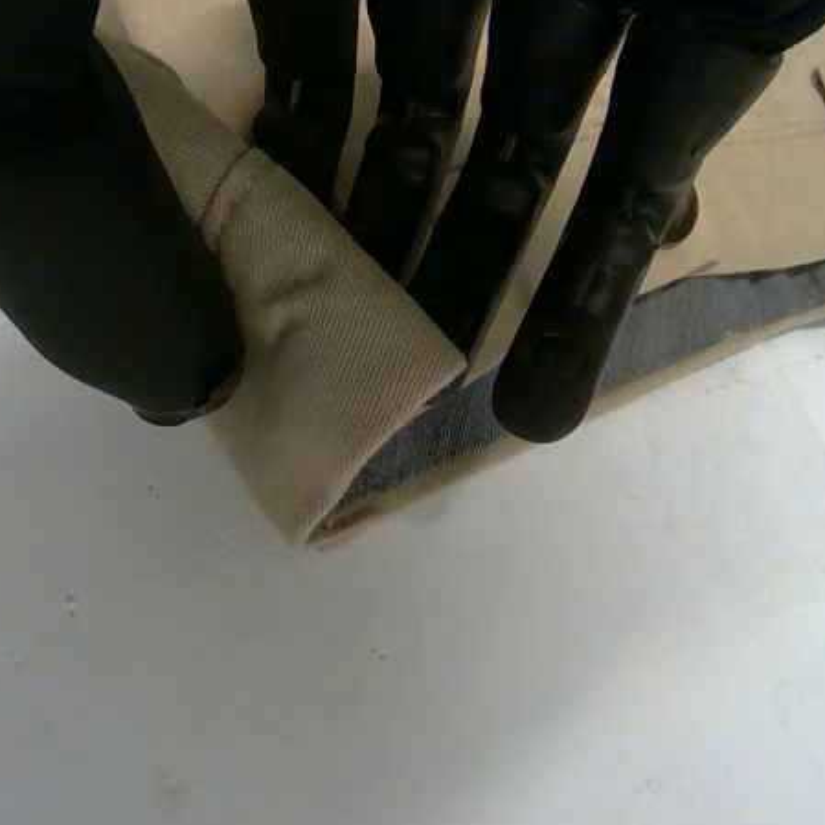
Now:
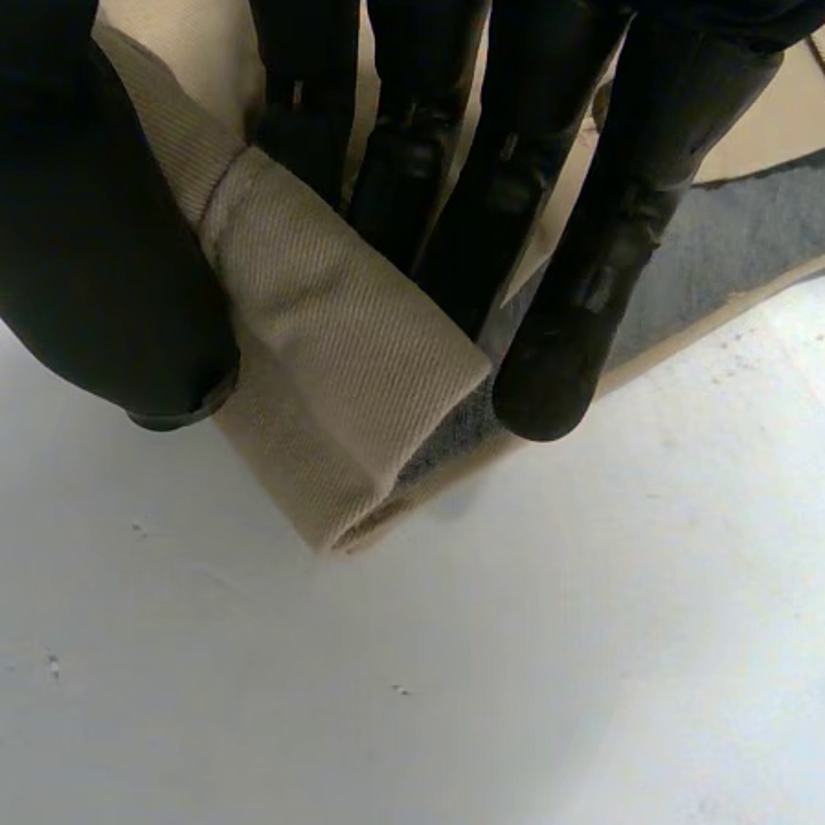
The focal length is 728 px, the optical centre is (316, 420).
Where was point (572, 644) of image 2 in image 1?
[542, 625]
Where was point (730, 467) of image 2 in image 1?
[712, 475]
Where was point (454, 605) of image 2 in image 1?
[436, 581]
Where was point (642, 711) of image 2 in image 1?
[601, 692]
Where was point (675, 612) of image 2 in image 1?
[643, 605]
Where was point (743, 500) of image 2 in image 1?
[721, 507]
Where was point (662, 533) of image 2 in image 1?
[639, 532]
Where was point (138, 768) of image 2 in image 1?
[140, 700]
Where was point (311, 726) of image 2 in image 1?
[296, 677]
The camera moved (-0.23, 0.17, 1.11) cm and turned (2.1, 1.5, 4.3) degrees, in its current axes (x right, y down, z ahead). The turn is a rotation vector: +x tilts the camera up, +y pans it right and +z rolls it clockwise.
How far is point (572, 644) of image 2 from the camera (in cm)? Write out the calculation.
Same point in image 1: (542, 625)
Lens distortion: small
With the camera's turn undone = (542, 625) rotated by (-2.1, -1.5, -4.3) degrees = (539, 635)
Parallax in x = 539 − 572 = -33 px
Pixels from centre = 539 − 316 = 223 px
Depth = (focal length × move right − pixels from centre × move ahead) ÷ parallax = (728 × (-0.23) − 223 × 1.11) ÷ (-33) = (-167.44 − 247.53) ÷ (-33) = -414.97 ÷ (-33) = 12.6 cm
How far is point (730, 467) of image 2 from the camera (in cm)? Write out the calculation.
Same point in image 1: (712, 475)
Lens distortion: small
With the camera's turn undone = (712, 475) rotated by (-2.1, -1.5, -4.3) degrees = (693, 472)
Parallax in x = 693 − 730 = -37 px
Pixels from centre = 693 − 316 = 377 px
Depth = (focal length × move right − pixels from centre × move ahead) ÷ parallax = (728 × (-0.23) − 377 × 1.11) ÷ (-37) = (-167.44 − 418.47) ÷ (-37) = -585.91 ÷ (-37) = 15.8 cm
